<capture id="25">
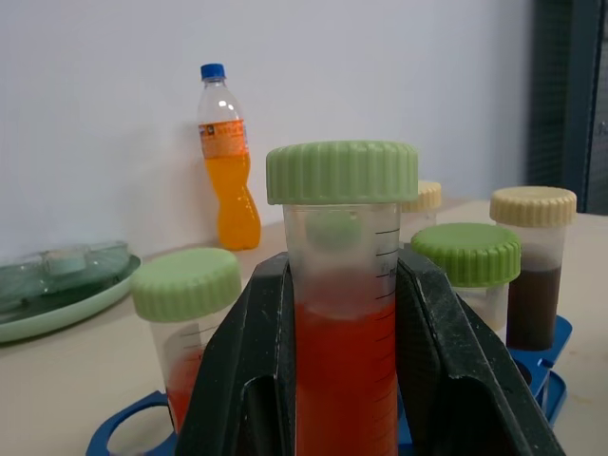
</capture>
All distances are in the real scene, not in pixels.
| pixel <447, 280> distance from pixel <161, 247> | 555 millimetres |
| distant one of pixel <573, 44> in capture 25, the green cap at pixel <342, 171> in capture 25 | pixel <573, 44> in capture 25 |
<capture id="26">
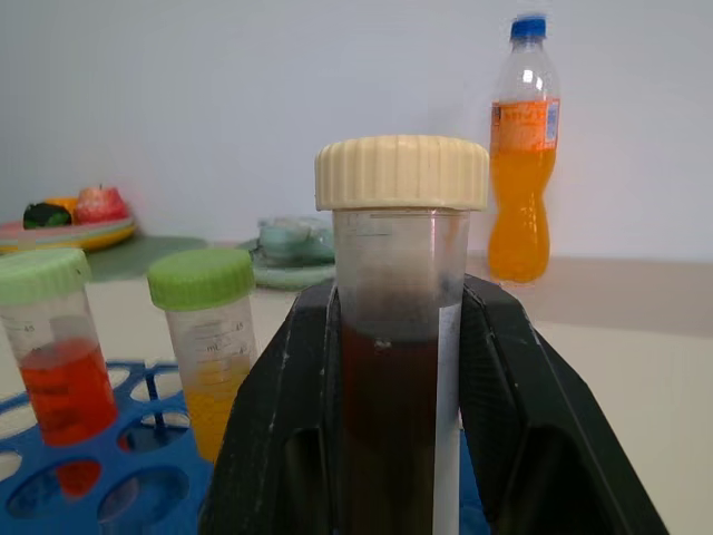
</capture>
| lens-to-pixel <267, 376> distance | 66 millimetres |
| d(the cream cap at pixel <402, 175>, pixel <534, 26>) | 424 millimetres |
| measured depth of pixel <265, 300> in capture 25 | 72 millimetres |
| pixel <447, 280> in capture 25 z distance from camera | 75 millimetres |
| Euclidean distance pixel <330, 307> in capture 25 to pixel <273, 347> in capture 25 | 22 millimetres |
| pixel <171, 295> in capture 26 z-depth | 143 millimetres |
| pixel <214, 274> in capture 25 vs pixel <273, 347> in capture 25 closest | pixel <273, 347> in capture 25 |
